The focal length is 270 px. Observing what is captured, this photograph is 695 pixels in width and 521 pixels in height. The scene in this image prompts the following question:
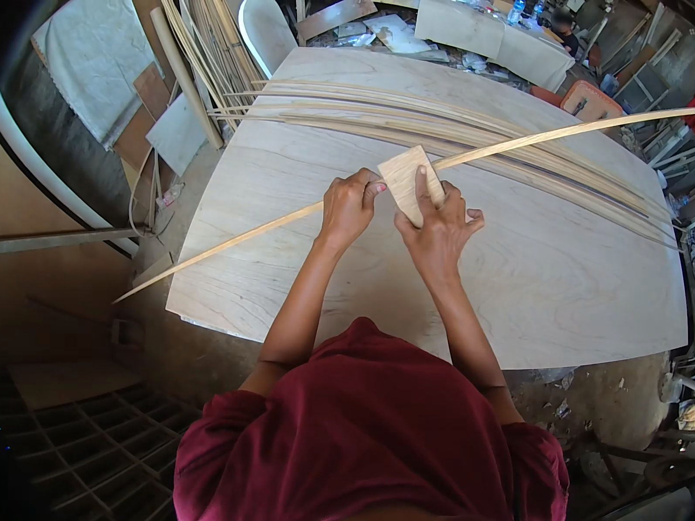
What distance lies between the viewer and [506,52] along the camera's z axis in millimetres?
1297

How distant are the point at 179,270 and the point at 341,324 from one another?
45.5cm

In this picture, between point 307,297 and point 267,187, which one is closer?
point 307,297

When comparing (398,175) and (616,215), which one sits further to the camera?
(616,215)

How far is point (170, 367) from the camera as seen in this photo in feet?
3.985

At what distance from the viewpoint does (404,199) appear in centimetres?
33.5

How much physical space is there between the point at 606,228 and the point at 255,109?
1415 millimetres

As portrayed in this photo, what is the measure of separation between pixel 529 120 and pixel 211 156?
1.930m

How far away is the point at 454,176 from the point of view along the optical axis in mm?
719

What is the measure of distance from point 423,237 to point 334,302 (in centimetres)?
34.7

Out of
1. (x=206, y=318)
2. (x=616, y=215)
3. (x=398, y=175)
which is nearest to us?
(x=398, y=175)

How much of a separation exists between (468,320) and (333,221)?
0.220 meters

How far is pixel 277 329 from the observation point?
0.348 meters

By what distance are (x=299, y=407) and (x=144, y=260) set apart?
182.4 centimetres

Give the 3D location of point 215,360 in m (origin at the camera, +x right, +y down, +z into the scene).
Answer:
(-0.720, 0.536, 1.245)

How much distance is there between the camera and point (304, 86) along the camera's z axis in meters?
0.845

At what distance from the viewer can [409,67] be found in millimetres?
901

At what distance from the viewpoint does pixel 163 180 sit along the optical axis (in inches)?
58.59

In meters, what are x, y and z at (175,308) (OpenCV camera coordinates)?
(-0.457, 0.126, 0.591)

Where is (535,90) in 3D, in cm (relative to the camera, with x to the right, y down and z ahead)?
(142.6, -133.2, 137.8)

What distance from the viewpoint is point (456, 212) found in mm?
303

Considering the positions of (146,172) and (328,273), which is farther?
(146,172)

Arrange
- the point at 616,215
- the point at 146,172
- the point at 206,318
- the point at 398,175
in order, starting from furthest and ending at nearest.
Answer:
the point at 146,172 → the point at 616,215 → the point at 206,318 → the point at 398,175
